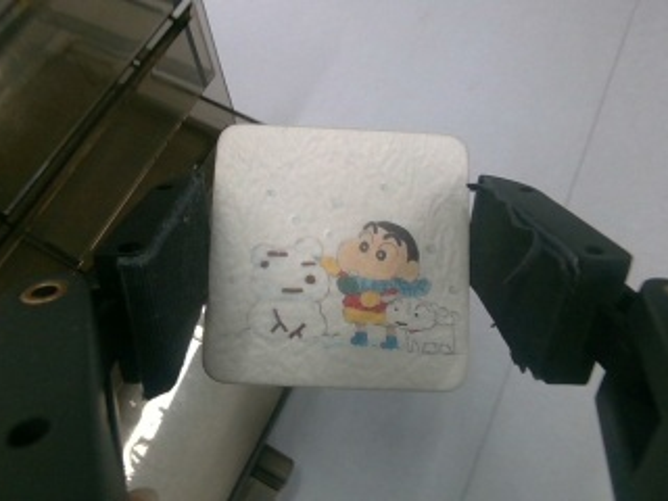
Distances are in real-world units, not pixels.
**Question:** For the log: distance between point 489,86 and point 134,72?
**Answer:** Straight line: 14.9 cm.

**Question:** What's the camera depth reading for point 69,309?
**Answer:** Depth: 6.2 cm.

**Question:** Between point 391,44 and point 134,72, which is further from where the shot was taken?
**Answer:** Farther: point 391,44

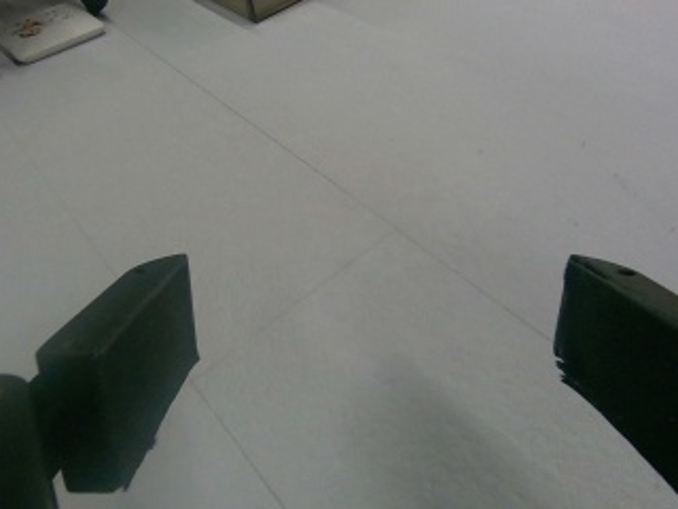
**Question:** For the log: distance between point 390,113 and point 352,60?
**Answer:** Straight line: 5.5 cm.

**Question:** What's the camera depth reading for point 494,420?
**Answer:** Depth: 13.5 cm.

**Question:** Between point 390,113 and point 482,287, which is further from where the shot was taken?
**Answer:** Farther: point 390,113

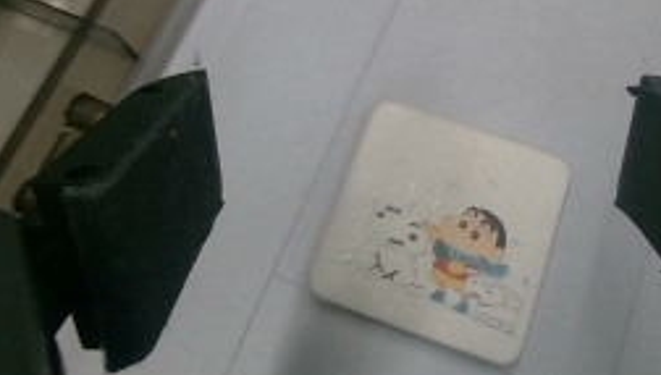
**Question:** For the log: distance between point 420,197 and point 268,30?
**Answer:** Straight line: 7.0 cm.

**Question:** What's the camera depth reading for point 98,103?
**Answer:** Depth: 15.6 cm.

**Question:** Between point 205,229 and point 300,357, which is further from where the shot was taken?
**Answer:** Farther: point 300,357

